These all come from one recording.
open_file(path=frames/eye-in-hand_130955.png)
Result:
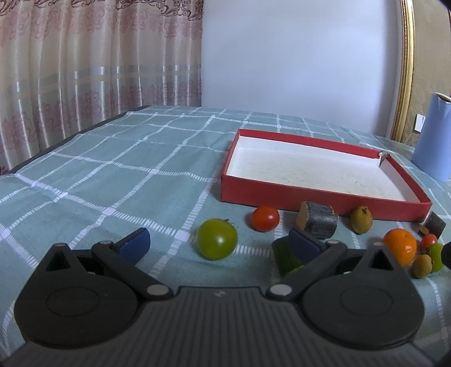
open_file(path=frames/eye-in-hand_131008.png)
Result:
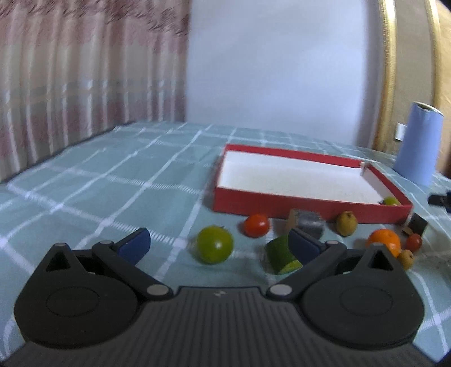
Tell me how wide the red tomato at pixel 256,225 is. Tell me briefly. Approximately 0.029m.
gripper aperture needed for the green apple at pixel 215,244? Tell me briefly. Best guess: 0.033m.
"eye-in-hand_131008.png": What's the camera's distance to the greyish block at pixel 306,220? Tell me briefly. Somewhere near 0.197m.
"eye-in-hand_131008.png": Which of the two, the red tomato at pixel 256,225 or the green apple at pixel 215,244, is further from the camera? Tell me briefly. That would be the red tomato.
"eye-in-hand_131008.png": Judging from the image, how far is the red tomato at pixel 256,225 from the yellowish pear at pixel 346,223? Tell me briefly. Looks like 0.111m.
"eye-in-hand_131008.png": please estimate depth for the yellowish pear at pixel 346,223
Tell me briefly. Its depth is about 0.210m.
